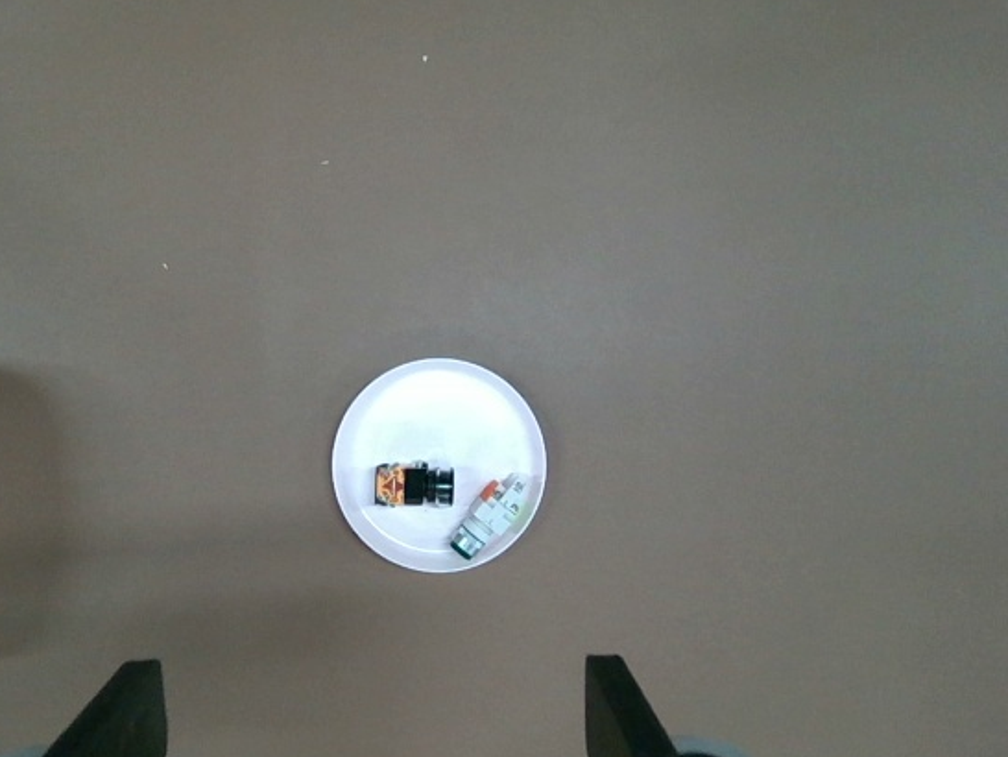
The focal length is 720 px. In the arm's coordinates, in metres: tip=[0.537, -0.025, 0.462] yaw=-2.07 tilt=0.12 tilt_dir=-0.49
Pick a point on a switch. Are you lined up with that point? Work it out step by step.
Switch: at (418, 490)
Where the gripper would land: (405, 486)
Offset right in the image: about 0.011 m
Offset up in the image: about -0.003 m
Image right, in the arm's axes = (cos(yaw), sin(yaw)) = (cos(-2.07), sin(-2.07)) = (-0.479, -0.878)
Image up, in the arm's axes = (-sin(yaw), cos(yaw)) = (0.878, -0.479)
Move = offset right * image right + offset up * image up = 0.011 * (-0.479, -0.878) + (-0.003) * (0.878, -0.479) = (-0.008, -0.008) m
New position = tip + move = (0.537, -0.025) + (-0.008, -0.008) = (0.529, -0.033) m
Length of the move = sqrt((-0.008)^2 + (-0.008)^2) = 0.011 m
Lined up (within 0.02 m)? 0.011 < 0.02, so yes
